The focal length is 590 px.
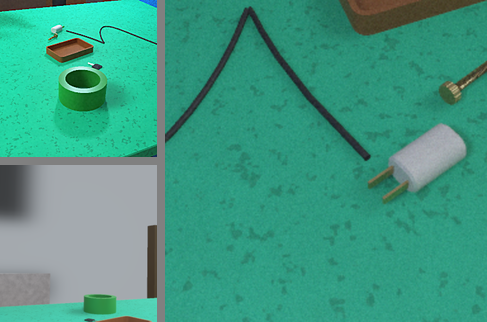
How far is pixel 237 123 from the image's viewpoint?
0.373 meters

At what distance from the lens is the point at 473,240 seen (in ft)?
1.033

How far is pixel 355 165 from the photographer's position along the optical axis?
34.8 cm

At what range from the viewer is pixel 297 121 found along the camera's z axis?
14.57 inches

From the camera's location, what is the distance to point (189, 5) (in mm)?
441

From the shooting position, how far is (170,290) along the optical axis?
313 mm
